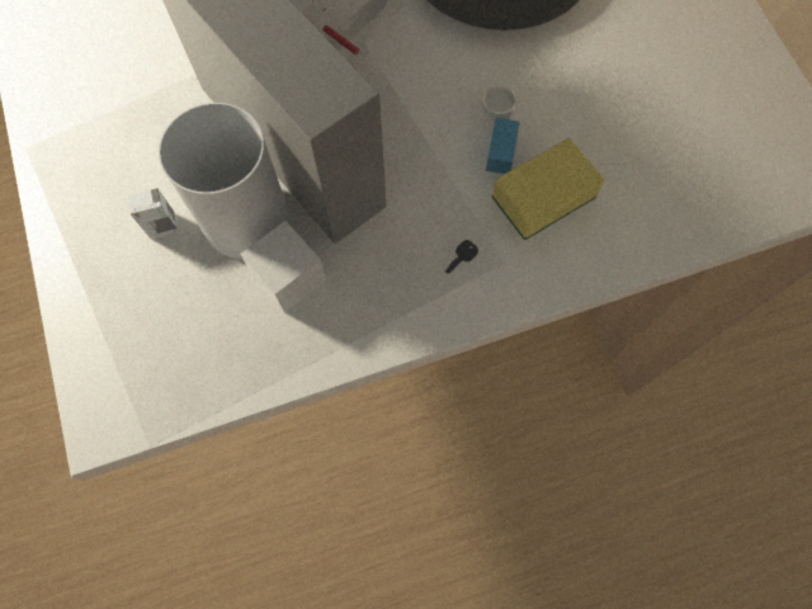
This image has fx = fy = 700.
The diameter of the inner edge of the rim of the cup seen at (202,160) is 8.7 centimetres.
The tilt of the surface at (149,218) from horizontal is 90°.
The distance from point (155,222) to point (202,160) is 8.0 centimetres.
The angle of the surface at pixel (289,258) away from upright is 90°.
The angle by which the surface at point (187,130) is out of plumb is 0°.
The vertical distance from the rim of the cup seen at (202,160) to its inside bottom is 13.2 centimetres.
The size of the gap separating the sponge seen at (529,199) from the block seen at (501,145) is 1.0 centimetres.
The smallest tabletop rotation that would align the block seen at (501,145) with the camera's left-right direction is 79°.
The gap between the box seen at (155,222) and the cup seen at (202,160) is 2.5 centimetres.
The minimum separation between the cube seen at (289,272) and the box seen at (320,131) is 3.1 centimetres.
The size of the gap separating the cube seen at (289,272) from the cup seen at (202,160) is 1.0 centimetres.
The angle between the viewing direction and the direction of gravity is 19°.
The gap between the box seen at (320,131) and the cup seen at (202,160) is 0.9 centimetres.
